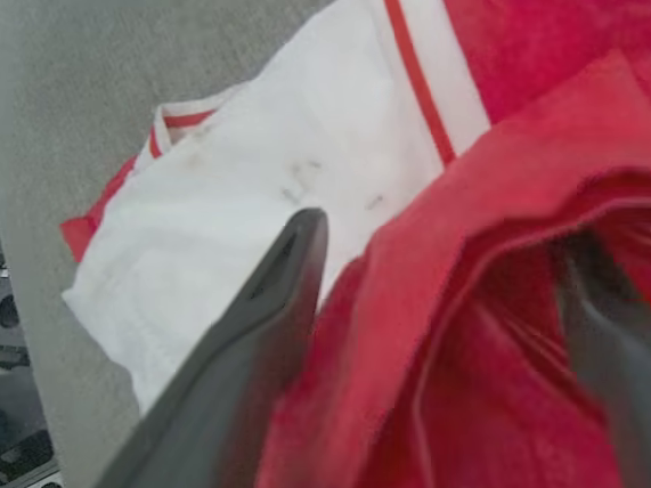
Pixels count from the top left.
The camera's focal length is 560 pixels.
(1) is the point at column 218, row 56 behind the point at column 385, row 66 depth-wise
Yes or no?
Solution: Yes
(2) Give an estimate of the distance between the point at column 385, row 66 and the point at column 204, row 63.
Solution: ~6.7 centimetres
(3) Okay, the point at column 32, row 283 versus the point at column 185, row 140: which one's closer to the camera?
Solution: The point at column 185, row 140, it seems.
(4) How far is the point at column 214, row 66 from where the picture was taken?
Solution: It's 18.0 centimetres away.
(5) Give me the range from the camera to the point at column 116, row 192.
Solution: 18.9 centimetres or so.
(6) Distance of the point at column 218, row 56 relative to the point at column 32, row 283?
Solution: My estimate is 9.9 centimetres.
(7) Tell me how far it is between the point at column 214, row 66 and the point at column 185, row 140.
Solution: 2.6 centimetres
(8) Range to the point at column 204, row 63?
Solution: It's roughly 18.2 centimetres from the lens.
